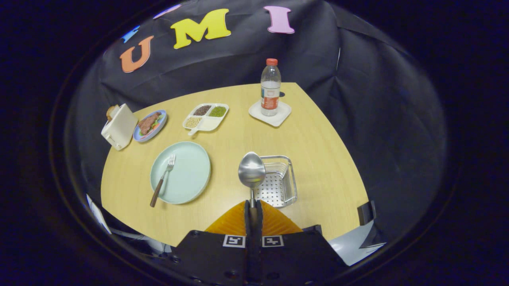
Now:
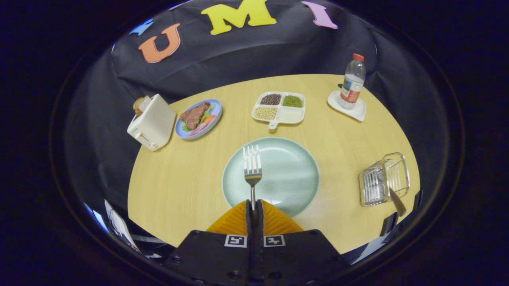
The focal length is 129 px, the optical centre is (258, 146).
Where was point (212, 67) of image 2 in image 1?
[171, 79]
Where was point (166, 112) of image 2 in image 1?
[129, 119]
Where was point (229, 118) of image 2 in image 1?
[170, 125]
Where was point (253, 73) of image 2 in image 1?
[204, 84]
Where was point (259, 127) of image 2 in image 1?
[185, 133]
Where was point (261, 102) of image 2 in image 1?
[193, 113]
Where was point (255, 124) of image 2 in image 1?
[184, 131]
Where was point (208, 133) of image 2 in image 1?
[154, 138]
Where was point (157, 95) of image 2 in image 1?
[124, 104]
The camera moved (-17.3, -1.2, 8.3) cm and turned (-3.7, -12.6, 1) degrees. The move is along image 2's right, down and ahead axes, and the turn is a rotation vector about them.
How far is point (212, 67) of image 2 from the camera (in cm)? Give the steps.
Same point in image 1: (171, 79)
Lens distortion: too large to triangulate
Estimated depth ≈ 56.1 cm
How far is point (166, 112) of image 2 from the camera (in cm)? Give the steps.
Same point in image 1: (129, 119)
Lens distortion: too large to triangulate
Estimated depth ≈ 40.7 cm
